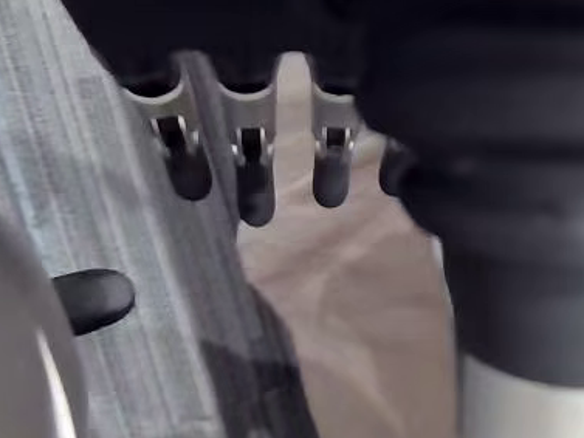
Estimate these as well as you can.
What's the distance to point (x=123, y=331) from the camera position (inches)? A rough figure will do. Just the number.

21

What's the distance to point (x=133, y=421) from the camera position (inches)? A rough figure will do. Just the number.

21

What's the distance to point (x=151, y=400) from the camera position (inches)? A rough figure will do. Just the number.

21

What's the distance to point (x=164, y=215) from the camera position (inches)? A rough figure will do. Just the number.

23

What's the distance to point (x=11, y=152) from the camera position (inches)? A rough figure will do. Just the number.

21

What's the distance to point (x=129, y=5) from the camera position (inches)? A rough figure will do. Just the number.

3

